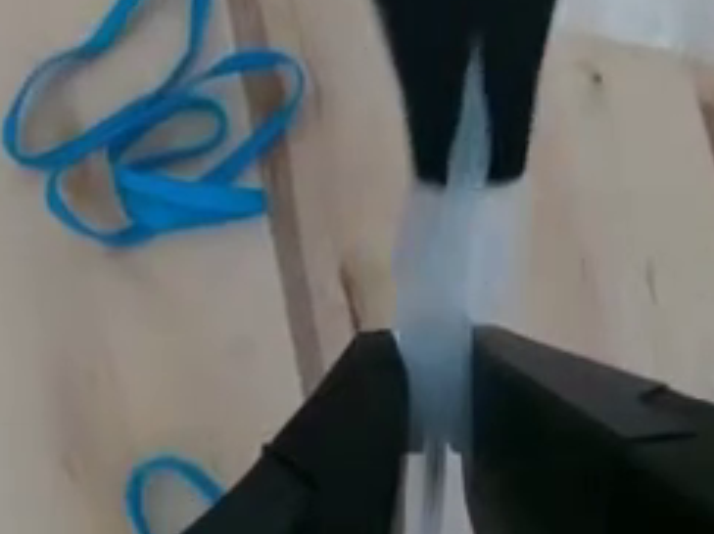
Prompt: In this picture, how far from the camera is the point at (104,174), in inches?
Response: Roughly 10.1 inches from the viewpoint.

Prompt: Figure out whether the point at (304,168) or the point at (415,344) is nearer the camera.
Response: Going with the point at (415,344).

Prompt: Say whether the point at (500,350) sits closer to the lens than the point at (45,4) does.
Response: Yes.

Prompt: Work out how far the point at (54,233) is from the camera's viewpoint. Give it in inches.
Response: Roughly 10.0 inches.

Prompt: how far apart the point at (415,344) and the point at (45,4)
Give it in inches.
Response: Approximately 8.1 inches.

